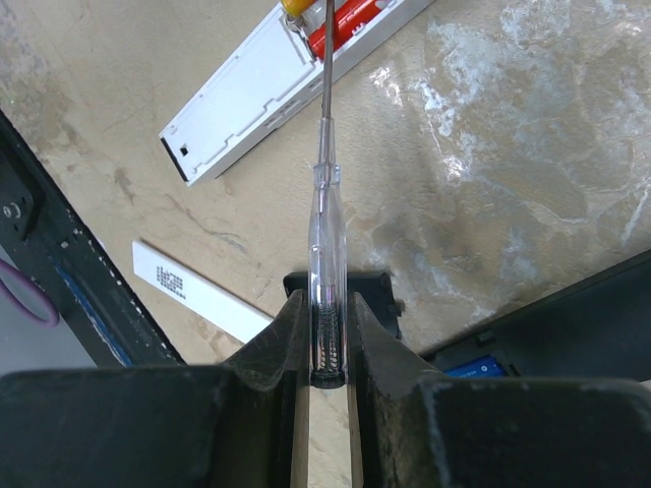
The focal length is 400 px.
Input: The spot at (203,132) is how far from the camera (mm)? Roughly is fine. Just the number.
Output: 176
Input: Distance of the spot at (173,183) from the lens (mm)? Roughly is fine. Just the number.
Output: 235
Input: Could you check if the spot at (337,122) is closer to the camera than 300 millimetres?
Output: Yes.
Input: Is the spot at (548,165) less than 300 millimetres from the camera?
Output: Yes.
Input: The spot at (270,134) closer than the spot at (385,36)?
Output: No.
